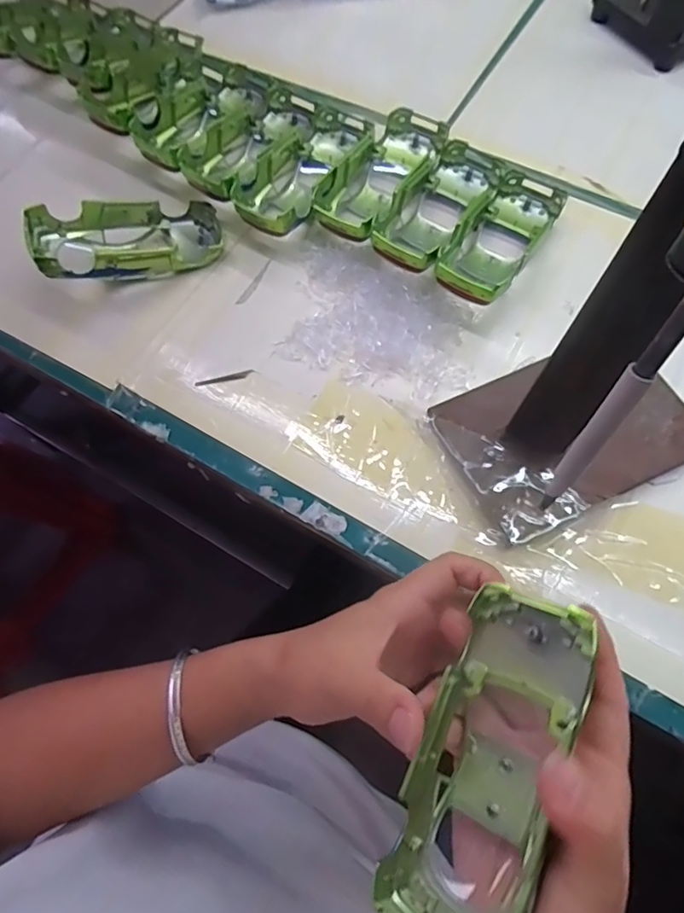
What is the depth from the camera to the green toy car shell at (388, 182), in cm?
40.4
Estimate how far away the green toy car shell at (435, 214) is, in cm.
38.9
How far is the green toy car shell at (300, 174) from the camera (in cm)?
40.8
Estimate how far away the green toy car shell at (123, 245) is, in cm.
38.1
